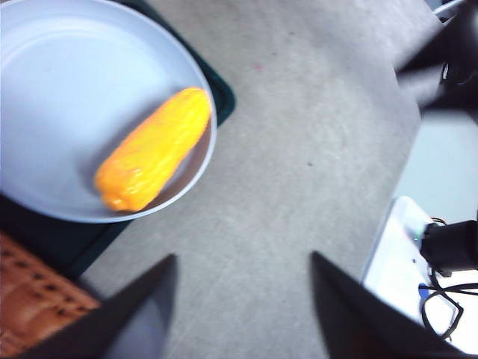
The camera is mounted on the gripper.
Q1. In the direction the gripper is pointing, how far off is the plate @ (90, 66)? Use centimeters. Reply in plain English.
A1. Roughly 21.5 centimetres ahead of the tips.

Q2. What's the image-vertical offset of the plate from the gripper's line in the wrist camera? Use centimeters. Reply in plain English.
A2. 5.9 centimetres up in the tool frame.

Q3. State whether the plate appears left or right of the gripper. Reply in plain English.
A3. Left, judging by the image.

